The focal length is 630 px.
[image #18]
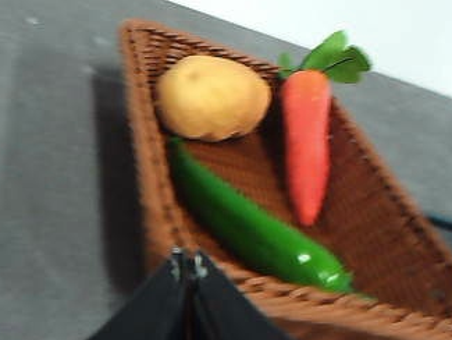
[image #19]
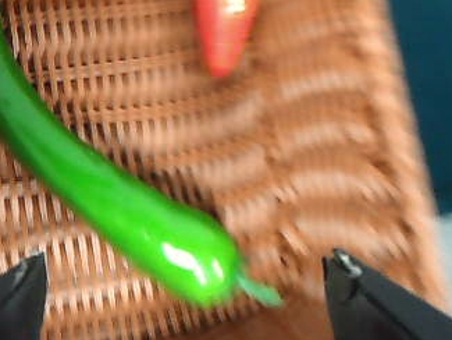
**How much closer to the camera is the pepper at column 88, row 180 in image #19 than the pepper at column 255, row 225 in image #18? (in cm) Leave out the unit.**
12.7

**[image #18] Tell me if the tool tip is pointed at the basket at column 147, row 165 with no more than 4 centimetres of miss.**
No

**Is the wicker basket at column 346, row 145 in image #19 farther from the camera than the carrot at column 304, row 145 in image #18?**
No

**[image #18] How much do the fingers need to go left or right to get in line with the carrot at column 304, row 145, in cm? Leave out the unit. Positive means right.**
8.4

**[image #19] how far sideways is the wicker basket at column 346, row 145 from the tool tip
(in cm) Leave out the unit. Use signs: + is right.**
6.2

